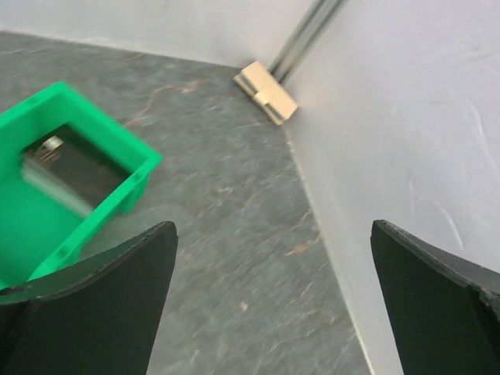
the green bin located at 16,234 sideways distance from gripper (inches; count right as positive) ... -9.4
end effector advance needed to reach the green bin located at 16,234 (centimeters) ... 8.0
